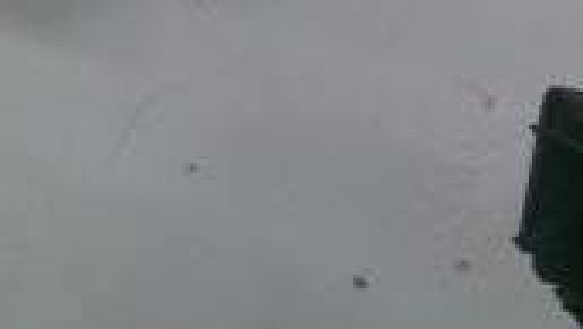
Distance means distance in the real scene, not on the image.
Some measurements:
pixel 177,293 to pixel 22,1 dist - 11 centimetres
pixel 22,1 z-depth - 21 centimetres
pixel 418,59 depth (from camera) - 21 centimetres
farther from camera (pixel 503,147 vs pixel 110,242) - Pixel 503,147
